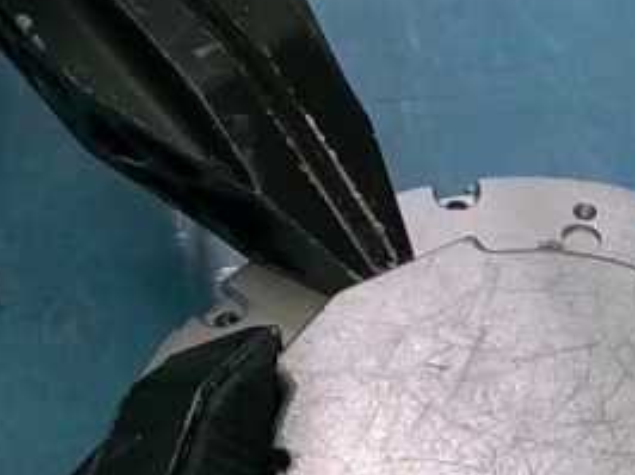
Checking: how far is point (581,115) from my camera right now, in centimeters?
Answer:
approximately 18.8 centimeters
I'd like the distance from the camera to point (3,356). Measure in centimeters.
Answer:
approximately 15.3 centimeters
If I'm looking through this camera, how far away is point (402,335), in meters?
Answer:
approximately 0.096 meters
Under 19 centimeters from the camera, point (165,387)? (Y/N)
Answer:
Y
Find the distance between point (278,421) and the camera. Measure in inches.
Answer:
approximately 3.6 inches
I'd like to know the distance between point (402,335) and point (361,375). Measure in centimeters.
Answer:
approximately 0.6 centimeters
